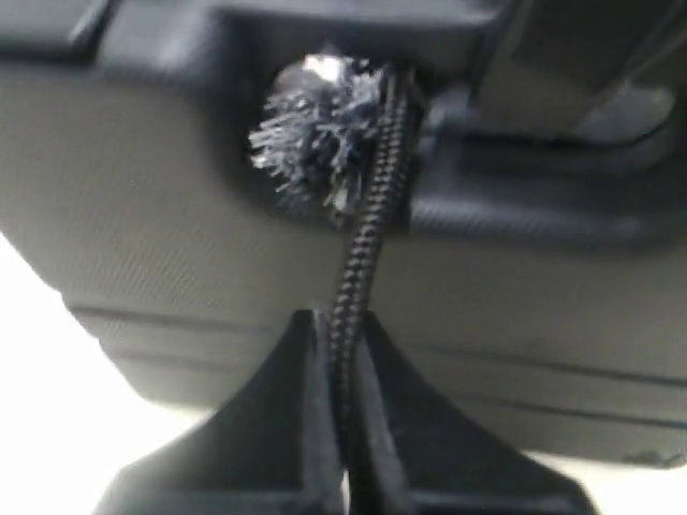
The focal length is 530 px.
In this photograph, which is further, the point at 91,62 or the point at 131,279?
the point at 131,279

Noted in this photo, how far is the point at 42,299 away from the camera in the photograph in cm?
33.1

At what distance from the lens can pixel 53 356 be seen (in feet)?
1.013

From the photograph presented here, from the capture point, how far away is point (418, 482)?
55mm

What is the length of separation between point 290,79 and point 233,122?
0.055 ft

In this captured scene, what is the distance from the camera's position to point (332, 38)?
0.373ft

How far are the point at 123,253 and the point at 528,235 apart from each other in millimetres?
115

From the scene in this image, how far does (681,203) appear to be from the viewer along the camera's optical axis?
12.7cm

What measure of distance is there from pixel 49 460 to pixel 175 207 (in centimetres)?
21.5

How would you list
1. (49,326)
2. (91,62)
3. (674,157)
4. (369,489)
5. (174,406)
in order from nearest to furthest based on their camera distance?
(369,489) → (91,62) → (674,157) → (174,406) → (49,326)

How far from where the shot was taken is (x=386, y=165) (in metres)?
0.114

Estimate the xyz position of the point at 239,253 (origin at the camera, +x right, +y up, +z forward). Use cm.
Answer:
(-2.9, -0.6, 15.0)

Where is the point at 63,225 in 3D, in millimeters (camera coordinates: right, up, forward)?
(-79, 2, 151)

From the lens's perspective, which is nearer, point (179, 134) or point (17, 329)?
point (179, 134)

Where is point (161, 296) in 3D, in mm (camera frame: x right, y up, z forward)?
(-61, -21, 178)

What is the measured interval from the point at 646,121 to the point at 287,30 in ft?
0.288

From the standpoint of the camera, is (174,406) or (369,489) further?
(174,406)

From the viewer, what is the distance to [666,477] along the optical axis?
0.840 feet

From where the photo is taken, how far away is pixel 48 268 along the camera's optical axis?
173 millimetres

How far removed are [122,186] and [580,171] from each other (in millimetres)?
115

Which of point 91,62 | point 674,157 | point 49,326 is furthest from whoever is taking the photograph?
point 49,326

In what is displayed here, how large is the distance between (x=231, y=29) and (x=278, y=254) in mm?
61

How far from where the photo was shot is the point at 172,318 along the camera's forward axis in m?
0.192
